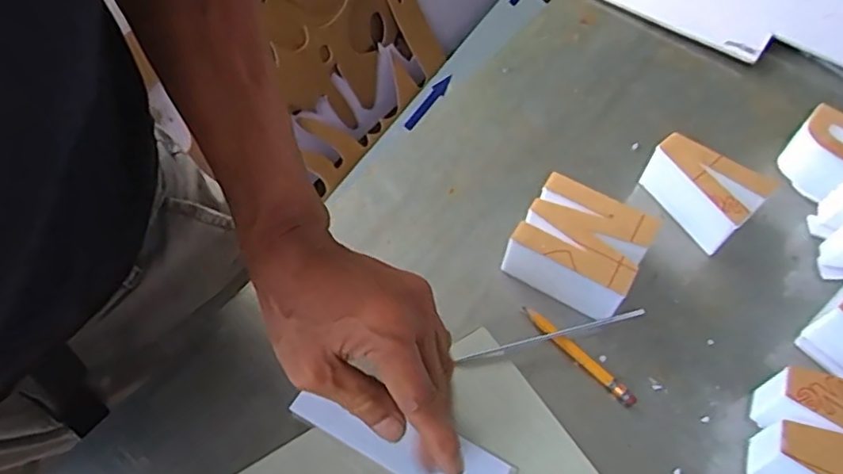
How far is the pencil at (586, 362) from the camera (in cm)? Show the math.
Edges: (524, 307), (634, 404)
True size across the view ≈ 9.8 cm
Size in pixels = √((634 − 524)² + (404 − 307)²) = 147 px
Focal length ≈ 620 px
Depth = focal length × true size ÷ size in pixels = 620 × 9.8 ÷ 147 = 41.3 cm
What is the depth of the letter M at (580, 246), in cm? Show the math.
Edges: (518, 223), (634, 280)
True size across the view ≈ 9.2 cm
Size in pixels = √((634 − 518)² + (280 − 223)²) = 129 px
Depth = focal length × true size ÷ size in pixels = 620 × 9.2 ÷ 129 = 44.2 cm
